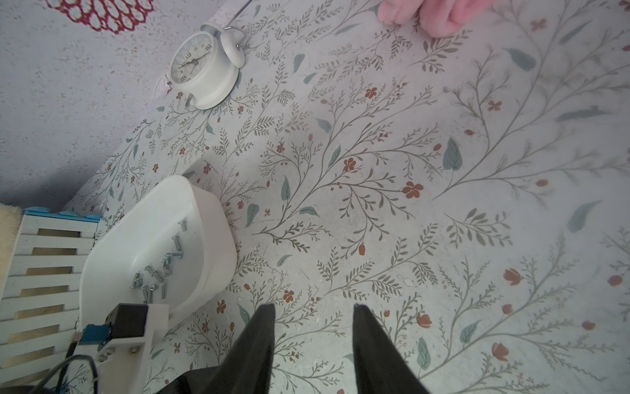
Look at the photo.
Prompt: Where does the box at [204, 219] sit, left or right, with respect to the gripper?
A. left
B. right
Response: A. left

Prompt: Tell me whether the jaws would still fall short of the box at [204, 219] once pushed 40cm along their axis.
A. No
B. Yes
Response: A. No

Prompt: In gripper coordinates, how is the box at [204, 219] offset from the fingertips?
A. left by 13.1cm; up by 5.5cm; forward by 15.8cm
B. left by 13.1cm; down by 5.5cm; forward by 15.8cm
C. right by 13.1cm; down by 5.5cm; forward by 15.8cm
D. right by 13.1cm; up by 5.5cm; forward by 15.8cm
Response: B. left by 13.1cm; down by 5.5cm; forward by 15.8cm

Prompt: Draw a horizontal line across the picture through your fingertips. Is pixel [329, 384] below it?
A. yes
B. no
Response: A. yes

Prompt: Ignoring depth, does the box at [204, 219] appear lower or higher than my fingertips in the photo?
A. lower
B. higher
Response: B. higher

